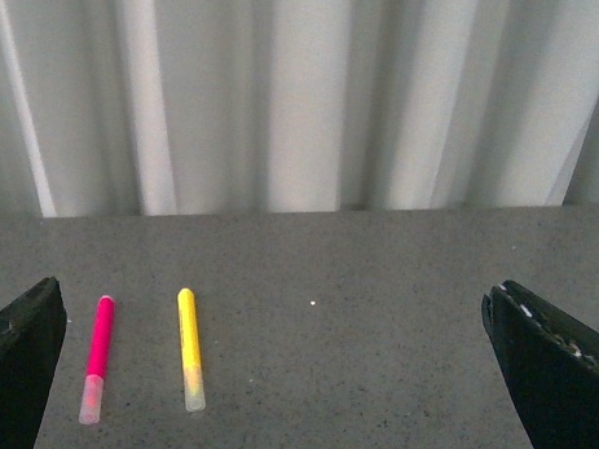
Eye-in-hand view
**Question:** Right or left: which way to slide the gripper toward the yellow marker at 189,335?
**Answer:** left

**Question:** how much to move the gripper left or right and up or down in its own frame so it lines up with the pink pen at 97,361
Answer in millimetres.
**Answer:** The alignment correction needed for the pink pen at 97,361 in the gripper's frame is 119 mm left and 287 mm down.

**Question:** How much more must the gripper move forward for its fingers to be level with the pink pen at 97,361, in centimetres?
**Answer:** 23.0 cm.

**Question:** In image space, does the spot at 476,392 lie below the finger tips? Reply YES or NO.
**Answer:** YES.

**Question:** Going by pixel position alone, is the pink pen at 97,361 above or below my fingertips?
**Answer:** The pink pen at 97,361 appears below the fingertips in the picture.

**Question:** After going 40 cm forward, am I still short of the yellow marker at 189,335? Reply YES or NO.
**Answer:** NO

